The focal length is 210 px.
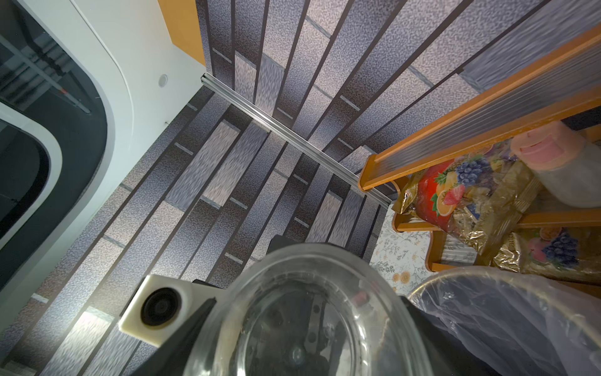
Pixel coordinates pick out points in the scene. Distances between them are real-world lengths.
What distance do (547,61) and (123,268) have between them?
1037 mm

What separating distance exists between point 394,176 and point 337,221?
0.509m

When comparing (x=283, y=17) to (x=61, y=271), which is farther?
(x=61, y=271)

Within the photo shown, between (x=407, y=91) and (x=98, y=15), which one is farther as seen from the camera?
(x=98, y=15)

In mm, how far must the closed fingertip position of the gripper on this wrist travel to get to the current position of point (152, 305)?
101

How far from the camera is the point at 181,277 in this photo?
2.335 ft

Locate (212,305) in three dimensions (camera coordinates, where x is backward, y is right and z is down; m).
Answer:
(-0.092, -0.040, 0.047)

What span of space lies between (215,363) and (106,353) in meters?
0.865

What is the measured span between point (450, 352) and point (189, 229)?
2.685ft

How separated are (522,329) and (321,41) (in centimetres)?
61.3

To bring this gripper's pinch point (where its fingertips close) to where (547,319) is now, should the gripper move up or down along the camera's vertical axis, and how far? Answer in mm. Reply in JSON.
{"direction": "down", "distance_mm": 49}

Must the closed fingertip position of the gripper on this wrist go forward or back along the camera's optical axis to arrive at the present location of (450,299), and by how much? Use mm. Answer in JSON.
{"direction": "forward", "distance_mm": 177}

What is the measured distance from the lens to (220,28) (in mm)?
631

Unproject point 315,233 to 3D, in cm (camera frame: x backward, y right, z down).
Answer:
(-88.7, 5.2, 17.2)

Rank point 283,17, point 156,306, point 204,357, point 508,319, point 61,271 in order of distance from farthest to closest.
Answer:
1. point 61,271
2. point 283,17
3. point 508,319
4. point 156,306
5. point 204,357

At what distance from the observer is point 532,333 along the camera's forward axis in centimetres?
25.4

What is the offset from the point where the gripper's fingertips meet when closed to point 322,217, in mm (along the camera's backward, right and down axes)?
(-816, 83, 61)

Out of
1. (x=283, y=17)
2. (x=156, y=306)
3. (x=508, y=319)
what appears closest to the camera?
(x=156, y=306)

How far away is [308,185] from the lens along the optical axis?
92.0cm

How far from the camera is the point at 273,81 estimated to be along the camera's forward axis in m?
0.713

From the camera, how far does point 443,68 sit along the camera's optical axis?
0.449 m

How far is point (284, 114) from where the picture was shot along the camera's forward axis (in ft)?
2.752

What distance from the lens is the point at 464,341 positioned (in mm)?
297

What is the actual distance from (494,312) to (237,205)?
2.426 ft

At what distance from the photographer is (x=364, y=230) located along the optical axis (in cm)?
96.6

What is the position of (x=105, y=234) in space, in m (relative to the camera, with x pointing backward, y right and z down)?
(-0.664, -0.629, 0.131)
